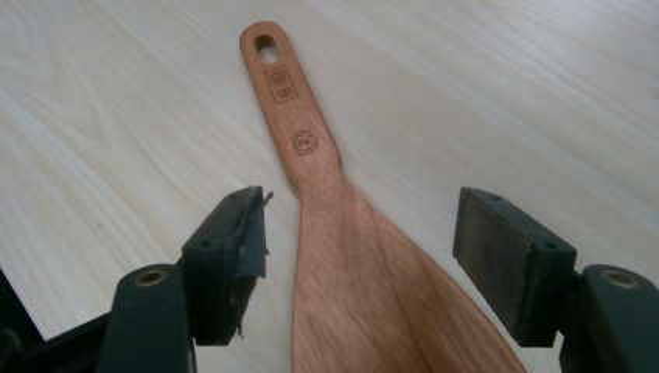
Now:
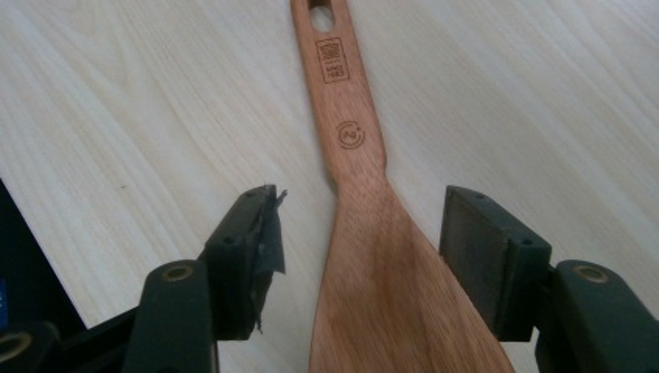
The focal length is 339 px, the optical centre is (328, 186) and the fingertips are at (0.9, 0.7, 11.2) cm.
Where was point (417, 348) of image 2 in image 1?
[400, 332]
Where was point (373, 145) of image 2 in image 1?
[326, 147]
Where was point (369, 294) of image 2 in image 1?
[343, 285]
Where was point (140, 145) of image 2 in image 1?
[114, 186]
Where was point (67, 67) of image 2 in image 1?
[47, 131]
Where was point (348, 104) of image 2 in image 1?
[298, 117]
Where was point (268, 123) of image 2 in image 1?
[230, 148]
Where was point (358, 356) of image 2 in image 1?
[341, 349]
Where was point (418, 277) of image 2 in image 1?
[389, 260]
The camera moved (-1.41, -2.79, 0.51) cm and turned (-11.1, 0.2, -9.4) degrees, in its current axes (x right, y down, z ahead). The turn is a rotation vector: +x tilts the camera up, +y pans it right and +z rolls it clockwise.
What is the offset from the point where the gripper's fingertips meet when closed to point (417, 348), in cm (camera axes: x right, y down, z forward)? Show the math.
Same point in image 1: (400, 332)
Lens distortion: small
With the camera's turn undone = (400, 332) rotated by (11.1, -0.2, 9.4) degrees = (376, 268)
Shift in y = 268 − 348 = -80 px
Pixels from centre = 268 − 186 = 82 px
Depth = (focal length × move down − pixels from centre × move ahead) / shift = (339 × (-2.79) − 82 × 0.51) / (-80) = (-945.81 − 41.82) / (-80) = -987.63 / (-80) = 12.3 cm
Right of the camera = (x − centre x) × depth / focal length = (417 − 328) × 12.3 / 339 = 3.2 cm
Down from the camera = (y − centre y) × depth / focal length = (348 − 186) × 12.3 / 339 = 5.9 cm
Offset = (right, down, depth) − fingertips = (3.2, 5.9, 12.3) − (0.9, 0.7, 11.2) = (2.3, 5.2, 1.1) cm
Is that point where the fingertips would close? no
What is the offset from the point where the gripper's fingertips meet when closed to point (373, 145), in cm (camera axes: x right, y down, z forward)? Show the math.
Same point in image 1: (326, 147)
Lens distortion: small
With the camera's turn undone = (326, 147) rotated by (11.1, -0.2, 9.4) degrees = (337, 78)
Shift in y = 78 − 145 = -67 px
Pixels from centre = 78 − 186 = -108 px
Depth = (focal length × move down − pixels from centre × move ahead) / shift = (339 × (-2.79) − (-108) × 0.51) / (-67) = (-945.81 − (-55.08)) / (-67) = -890.73 / (-67) = 13.3 cm
Right of the camera = (x − centre x) × depth / focal length = (373 − 328) × 13.3 / 339 = 1.8 cm
Down from the camera = (y − centre y) × depth / focal length = (145 − 186) × 13.3 / 339 = -1.6 cm
Offset = (right, down, depth) − fingertips = (1.8, -1.6, 13.3) − (0.9, 0.7, 11.2) = (0.9, -2.3, 2.1) cm
Is that point where the fingertips would close? no
